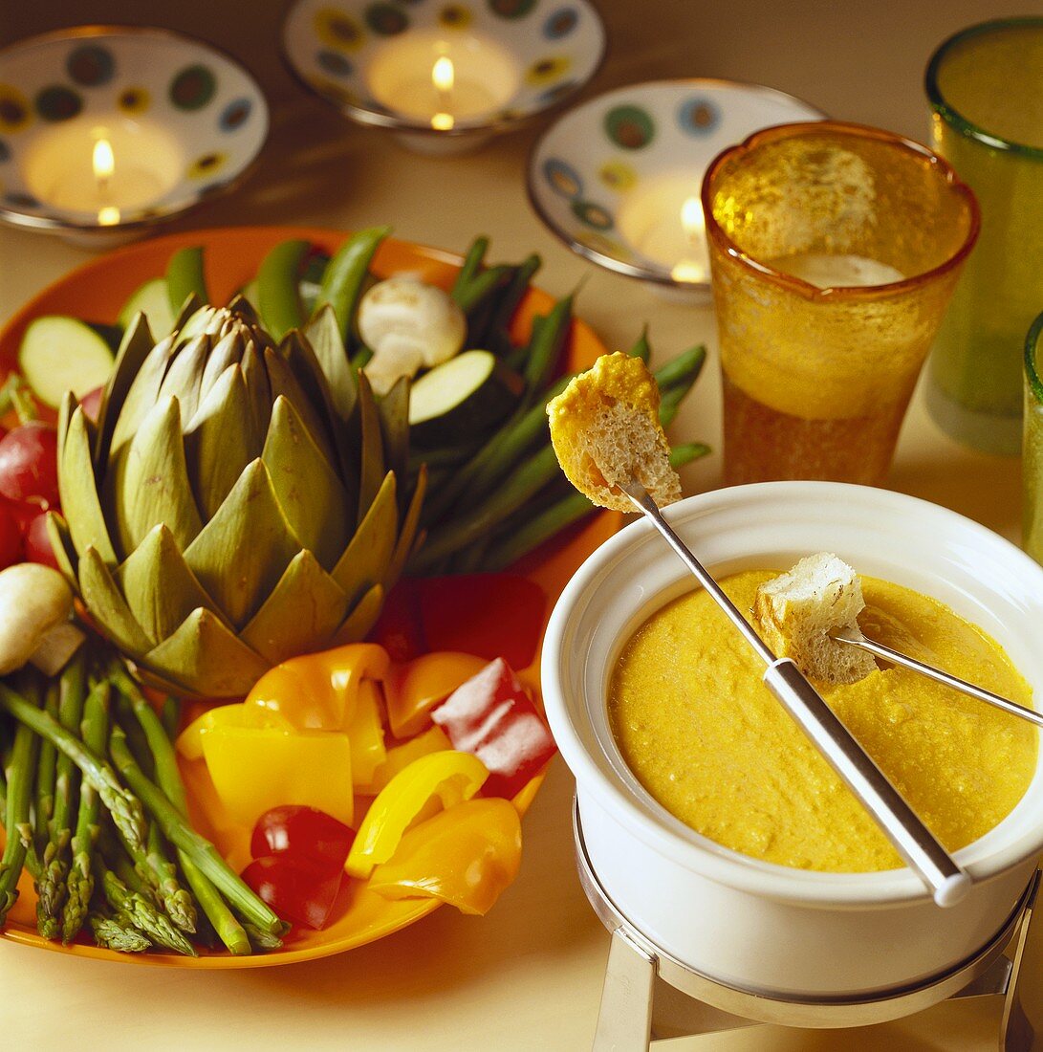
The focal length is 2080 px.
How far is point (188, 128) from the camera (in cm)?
93.9
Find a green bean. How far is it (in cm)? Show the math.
Position in the image: (561, 518)
Endpoints: (482, 563), (703, 445)
Apparent size = sqrt((703 - 482)**2 + (563 - 445)**2) = 251 px
Physical size ~ 9.1 cm
Distance from the camera = focal length * physical size / apparent size = 2080 * 9.1 / 251 = 75.4 cm
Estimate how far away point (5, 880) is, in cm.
63.5
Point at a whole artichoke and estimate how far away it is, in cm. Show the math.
Position in the image: (232, 498)
Endpoints: (157, 682), (327, 309)
Apparent size = sqrt((327 - 157)**2 + (682 - 309)**2) = 410 px
Physical size ~ 13.3 cm
Distance from the camera = focal length * physical size / apparent size = 2080 * 13.3 / 410 = 67.5 cm
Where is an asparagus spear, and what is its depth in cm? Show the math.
Position in the image: (179, 801)
Endpoints: (118, 663), (238, 953)
Apparent size = sqrt((238 - 118)**2 + (953 - 663)**2) = 314 px
Physical size ~ 10.2 cm
Distance from the camera = focal length * physical size / apparent size = 2080 * 10.2 / 314 = 67.6 cm
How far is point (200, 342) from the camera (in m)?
0.667
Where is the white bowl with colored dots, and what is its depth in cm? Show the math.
Position in the image: (648, 172)
Endpoints: (557, 235), (771, 88)
Apparent size = sqrt((771 - 557)**2 + (235 - 88)**2) = 260 px
Physical size ~ 11.4 cm
Distance from the camera = focal length * physical size / apparent size = 2080 * 11.4 / 260 = 91.2 cm
